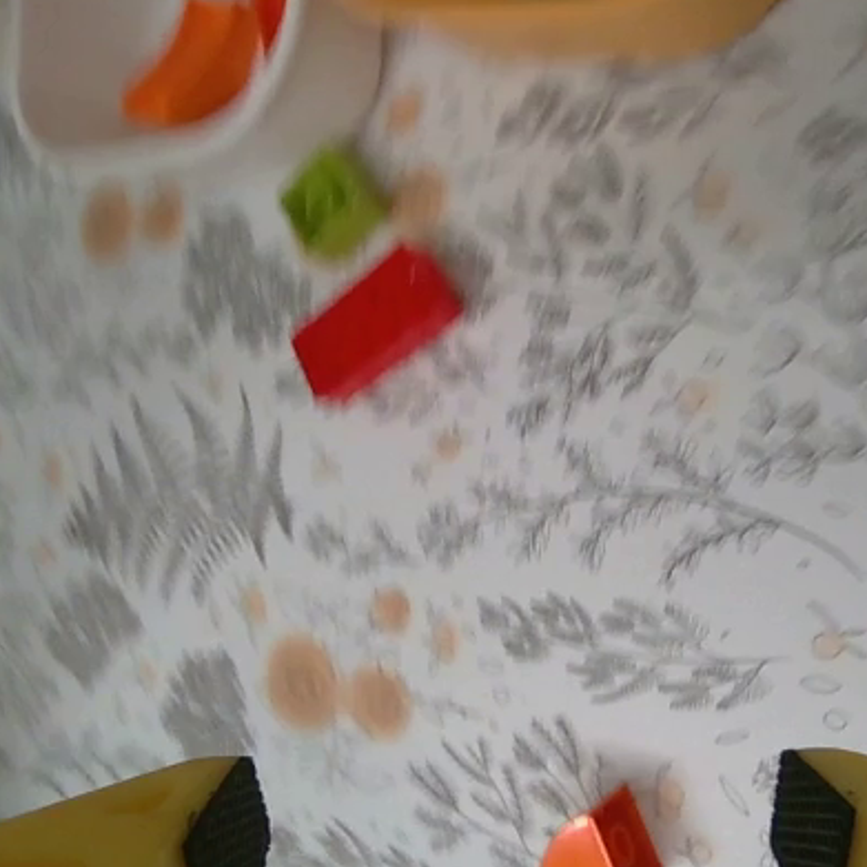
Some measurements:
Prompt: Is the red lego near (402, 307) right of the gripper or left of it?
Response: Left

Prompt: how far in front of the tool tip is the red lego near (402, 307), along the approach
Response: ~242 mm

